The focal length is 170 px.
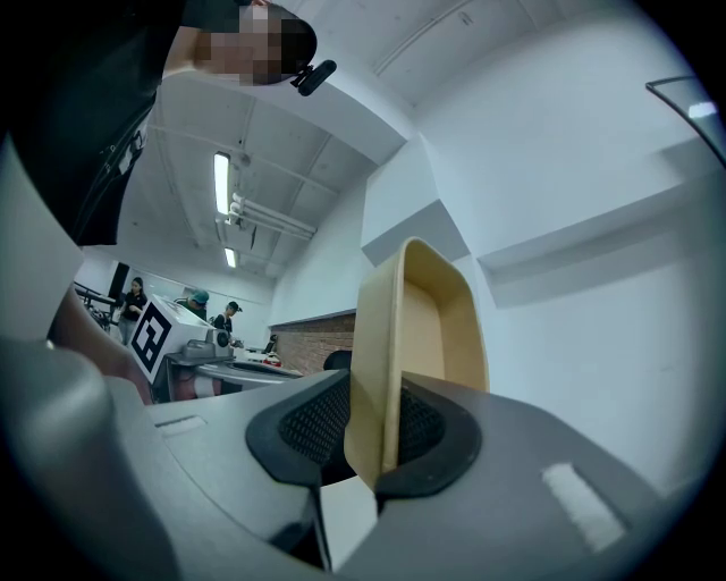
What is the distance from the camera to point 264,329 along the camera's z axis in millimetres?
4821

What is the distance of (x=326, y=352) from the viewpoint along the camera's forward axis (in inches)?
61.88

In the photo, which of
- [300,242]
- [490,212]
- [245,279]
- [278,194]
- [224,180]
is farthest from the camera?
[245,279]

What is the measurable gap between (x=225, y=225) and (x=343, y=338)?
2.954 metres

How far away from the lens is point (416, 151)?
2.014ft

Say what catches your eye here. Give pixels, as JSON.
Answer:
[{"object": "container", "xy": [427, 330]}]

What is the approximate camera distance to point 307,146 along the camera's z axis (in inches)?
65.72

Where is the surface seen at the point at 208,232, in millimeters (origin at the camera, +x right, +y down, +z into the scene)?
(-3989, -1396, 3384)

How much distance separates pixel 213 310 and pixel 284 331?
2919 millimetres

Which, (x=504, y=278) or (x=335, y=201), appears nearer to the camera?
(x=504, y=278)

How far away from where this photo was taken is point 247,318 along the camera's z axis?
15.368ft

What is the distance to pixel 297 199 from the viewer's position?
7.724 feet

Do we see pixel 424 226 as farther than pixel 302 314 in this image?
No

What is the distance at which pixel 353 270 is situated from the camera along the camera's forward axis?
4.132 feet

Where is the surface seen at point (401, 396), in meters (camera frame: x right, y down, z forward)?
(0.021, 0.063, 0.086)

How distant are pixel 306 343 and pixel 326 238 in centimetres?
135.7

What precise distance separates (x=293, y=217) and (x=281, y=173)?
808 millimetres

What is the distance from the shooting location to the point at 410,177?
23.97 inches
